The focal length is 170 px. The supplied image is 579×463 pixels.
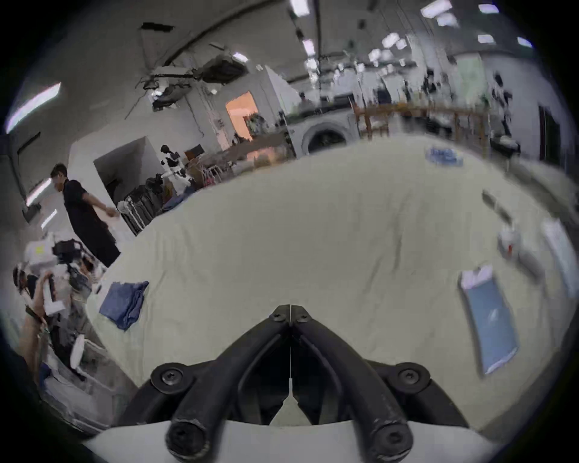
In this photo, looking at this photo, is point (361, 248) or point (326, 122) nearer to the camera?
point (361, 248)

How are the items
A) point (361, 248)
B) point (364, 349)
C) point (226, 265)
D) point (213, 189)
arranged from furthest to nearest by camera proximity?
point (213, 189) → point (226, 265) → point (361, 248) → point (364, 349)

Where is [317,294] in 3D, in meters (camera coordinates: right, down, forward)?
(0.045, 0.100, 0.262)

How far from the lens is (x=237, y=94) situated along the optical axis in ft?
15.784

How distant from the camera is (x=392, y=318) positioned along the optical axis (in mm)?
187

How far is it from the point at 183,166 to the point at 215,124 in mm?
2880

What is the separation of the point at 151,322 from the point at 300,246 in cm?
42.0

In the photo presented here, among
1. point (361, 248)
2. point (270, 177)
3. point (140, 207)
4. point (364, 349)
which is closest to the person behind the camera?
point (364, 349)

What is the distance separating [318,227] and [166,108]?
719.3 cm

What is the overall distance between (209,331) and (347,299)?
0.247 meters

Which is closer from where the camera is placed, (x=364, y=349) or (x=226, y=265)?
(x=364, y=349)

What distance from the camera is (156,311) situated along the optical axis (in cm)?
32.3

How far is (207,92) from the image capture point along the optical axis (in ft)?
14.999

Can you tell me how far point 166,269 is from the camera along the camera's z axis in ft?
1.501

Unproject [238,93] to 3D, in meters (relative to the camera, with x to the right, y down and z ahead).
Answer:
(-1.869, -5.068, 4.796)

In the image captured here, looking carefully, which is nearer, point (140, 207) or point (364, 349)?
point (364, 349)

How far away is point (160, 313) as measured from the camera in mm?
314

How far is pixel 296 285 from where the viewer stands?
0.944ft

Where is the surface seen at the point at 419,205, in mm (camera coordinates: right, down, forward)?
(305, -61, 324)

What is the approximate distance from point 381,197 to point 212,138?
6.643m

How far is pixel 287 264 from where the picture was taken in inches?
13.15

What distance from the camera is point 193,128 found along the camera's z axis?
16.415 ft

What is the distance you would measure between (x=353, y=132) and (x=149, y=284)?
65.65 inches
